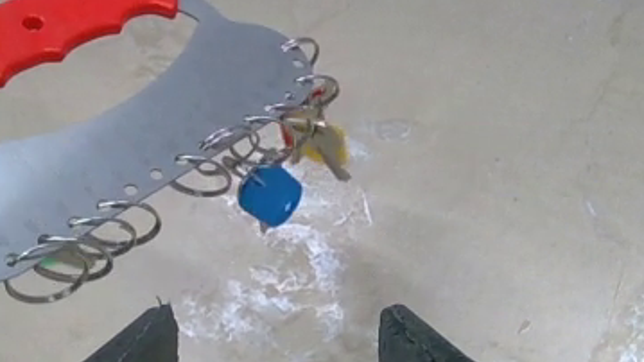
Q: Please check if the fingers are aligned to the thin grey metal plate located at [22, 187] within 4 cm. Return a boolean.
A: False
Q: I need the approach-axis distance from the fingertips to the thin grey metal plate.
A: 5.6 cm
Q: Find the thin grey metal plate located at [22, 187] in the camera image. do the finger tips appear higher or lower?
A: Lower
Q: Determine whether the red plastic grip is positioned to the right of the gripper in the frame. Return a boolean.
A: False
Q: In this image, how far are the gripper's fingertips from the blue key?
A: 9.9 cm
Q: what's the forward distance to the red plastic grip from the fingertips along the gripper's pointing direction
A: 12.1 cm
